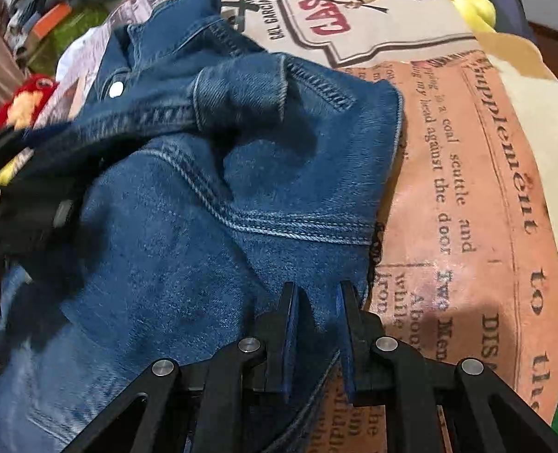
Operator: Note to self: check how much farther the spot at pixel x=228, y=35 is from the camera than the spot at pixel x=206, y=241. Give it in metres.
Robot: 0.074
Operator: How long would a straight line from the jacket at x=203, y=236 to the newspaper-print blanket at x=476, y=204 be in metres?
Robot: 0.139
Operator: Is it more than 0.2 m from the camera to the newspaper-print blanket at x=476, y=204? Answer yes or no.
Robot: No
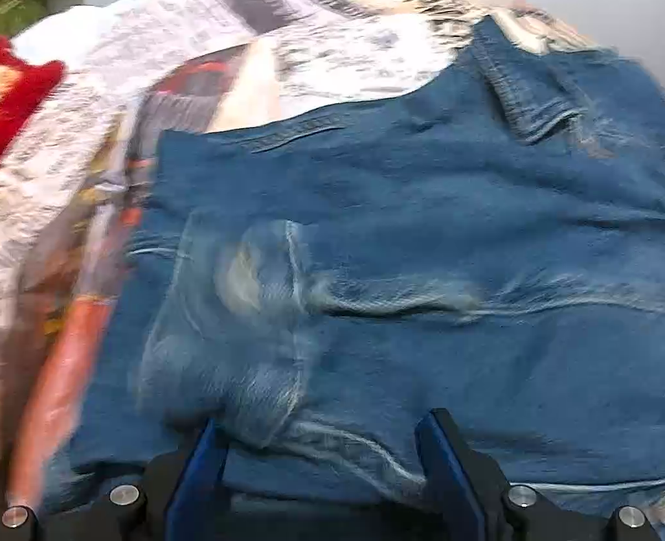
Operator: How long would a straight line from the spot at pixel x=557, y=99 to the spot at pixel x=154, y=269 be in metres?
Robot: 0.249
Operator: Is it more than 0.41 m from the camera to the printed bedspread at x=254, y=49? Answer yes or no.
Robot: No
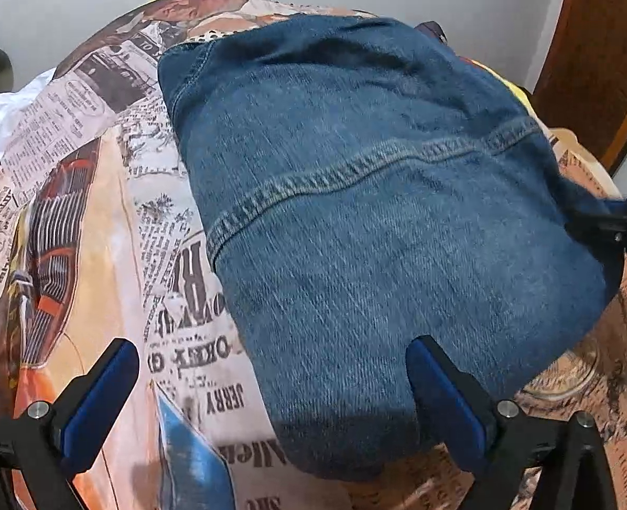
Operator: How long would a straight line from the bed spread at x=72, y=237 to the spot at pixel x=428, y=321 be in metres?
Robot: 0.271
Operator: Is it more than 0.2 m from the camera to the spot at pixel x=428, y=321? Answer yes or no.
Robot: No
